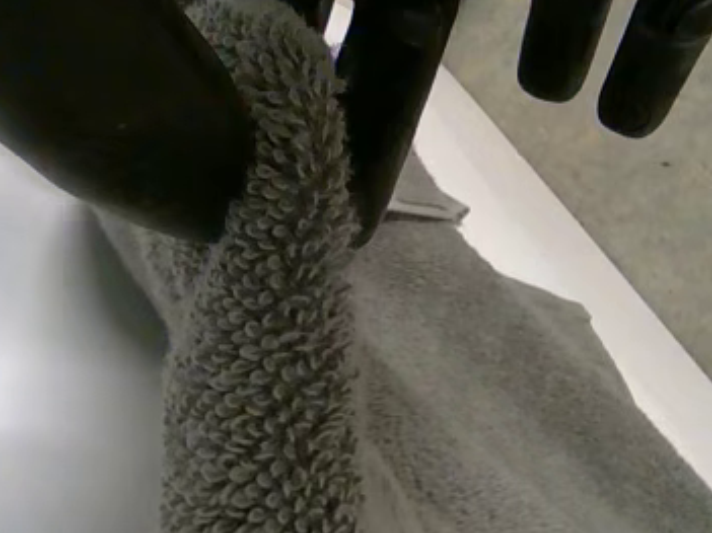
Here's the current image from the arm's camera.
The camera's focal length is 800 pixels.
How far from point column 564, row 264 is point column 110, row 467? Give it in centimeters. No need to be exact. 56 centimeters.
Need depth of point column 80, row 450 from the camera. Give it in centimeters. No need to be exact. 23 centimeters.
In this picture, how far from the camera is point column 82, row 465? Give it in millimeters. 224 millimeters.
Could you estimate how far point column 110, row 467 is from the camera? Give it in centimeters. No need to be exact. 23 centimeters.
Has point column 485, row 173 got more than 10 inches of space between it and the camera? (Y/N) Y.
